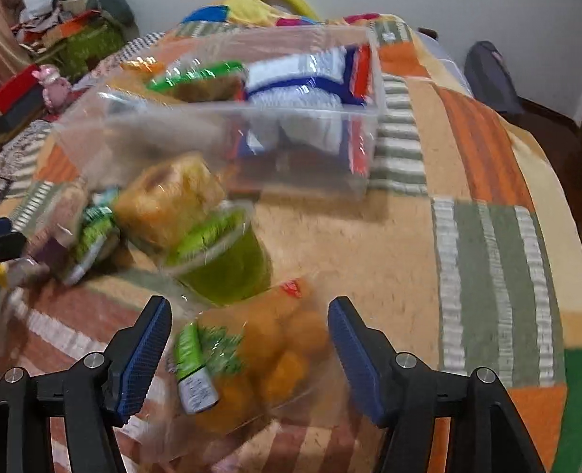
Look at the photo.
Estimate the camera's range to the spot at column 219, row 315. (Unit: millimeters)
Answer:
It's roughly 112 millimeters from the lens.
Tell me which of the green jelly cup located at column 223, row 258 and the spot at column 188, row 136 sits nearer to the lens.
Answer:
It looks like the green jelly cup located at column 223, row 258 is nearer.
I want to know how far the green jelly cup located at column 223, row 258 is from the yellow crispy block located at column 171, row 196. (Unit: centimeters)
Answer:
That's roughly 3.8 centimeters.
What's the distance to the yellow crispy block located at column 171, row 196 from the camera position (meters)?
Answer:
Its depth is about 0.129 meters.
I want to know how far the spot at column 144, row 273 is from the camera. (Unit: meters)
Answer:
0.166 meters from the camera.
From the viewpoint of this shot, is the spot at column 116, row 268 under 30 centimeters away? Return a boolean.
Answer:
true
